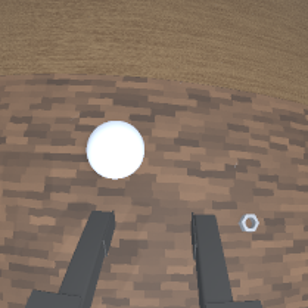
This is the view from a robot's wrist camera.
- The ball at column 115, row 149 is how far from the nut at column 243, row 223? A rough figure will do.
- 160 millimeters
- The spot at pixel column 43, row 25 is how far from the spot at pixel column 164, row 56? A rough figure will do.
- 824 millimeters
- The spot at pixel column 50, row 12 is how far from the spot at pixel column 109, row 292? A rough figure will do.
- 1833 millimeters
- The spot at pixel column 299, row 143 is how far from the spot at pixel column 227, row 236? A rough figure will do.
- 169 millimeters
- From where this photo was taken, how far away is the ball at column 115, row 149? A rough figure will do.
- 236 millimeters
